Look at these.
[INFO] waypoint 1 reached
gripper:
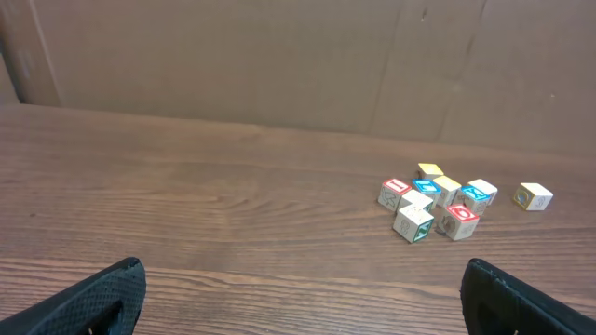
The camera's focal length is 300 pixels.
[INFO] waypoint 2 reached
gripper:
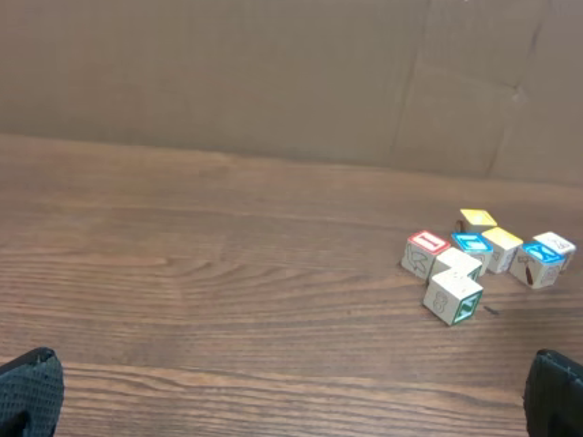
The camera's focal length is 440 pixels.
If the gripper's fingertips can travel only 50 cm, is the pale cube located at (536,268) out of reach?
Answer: No
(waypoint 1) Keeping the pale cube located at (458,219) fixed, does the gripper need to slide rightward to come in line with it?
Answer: Yes
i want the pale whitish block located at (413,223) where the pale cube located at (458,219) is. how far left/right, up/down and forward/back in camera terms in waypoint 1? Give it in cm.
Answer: 5.9 to the right, 0.2 up and 1.1 forward
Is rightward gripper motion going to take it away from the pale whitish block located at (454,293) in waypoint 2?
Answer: No
